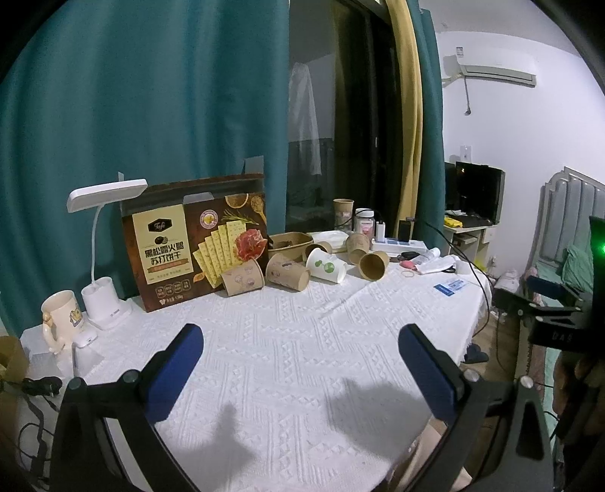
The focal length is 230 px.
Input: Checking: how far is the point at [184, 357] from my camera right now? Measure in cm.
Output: 8.8 centimeters.
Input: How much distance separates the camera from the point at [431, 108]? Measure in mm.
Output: Looks like 892 millimeters.
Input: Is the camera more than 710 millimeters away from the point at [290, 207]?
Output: Yep
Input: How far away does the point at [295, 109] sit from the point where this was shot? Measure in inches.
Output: The camera is 54.5 inches from the point at [295, 109].
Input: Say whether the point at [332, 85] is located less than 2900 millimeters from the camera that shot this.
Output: Yep
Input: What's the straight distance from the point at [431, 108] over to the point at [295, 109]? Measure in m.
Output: About 0.909 meters apart.
